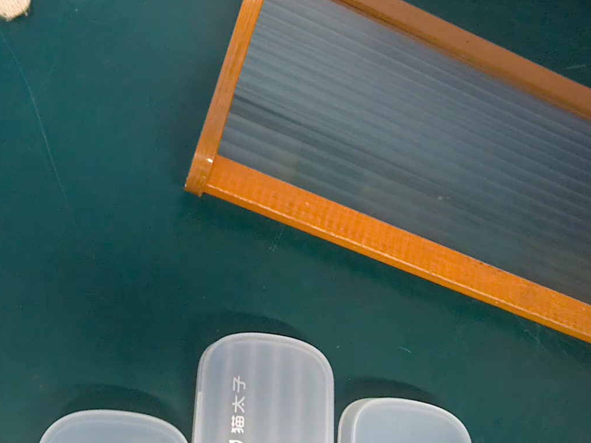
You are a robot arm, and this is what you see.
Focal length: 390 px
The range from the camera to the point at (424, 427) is 23 centimeters.
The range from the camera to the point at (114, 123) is 22 centimeters.
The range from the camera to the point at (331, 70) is 29 centimeters.
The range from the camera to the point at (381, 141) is 29 centimeters.
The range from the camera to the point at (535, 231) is 32 centimeters.
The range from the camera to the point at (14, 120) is 20 centimeters.
